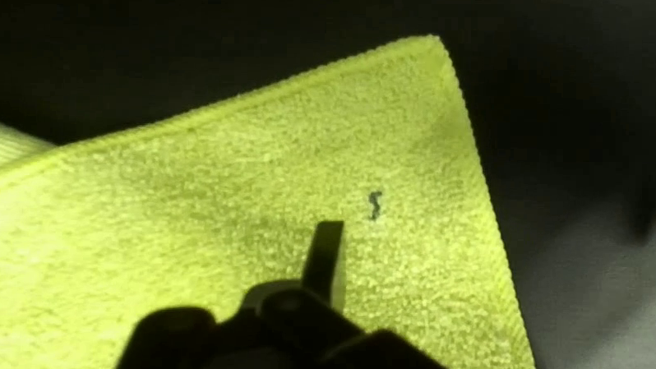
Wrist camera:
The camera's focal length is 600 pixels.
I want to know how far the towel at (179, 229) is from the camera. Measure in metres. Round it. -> Roughly 0.20 metres
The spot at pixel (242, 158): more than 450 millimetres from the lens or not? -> Nope
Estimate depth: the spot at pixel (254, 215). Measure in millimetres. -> Roughly 200 millimetres
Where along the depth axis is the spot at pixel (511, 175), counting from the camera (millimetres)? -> Roughly 178 millimetres
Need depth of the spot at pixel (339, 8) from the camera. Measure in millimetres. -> Roughly 181 millimetres
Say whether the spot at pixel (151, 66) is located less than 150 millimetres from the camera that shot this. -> Nope
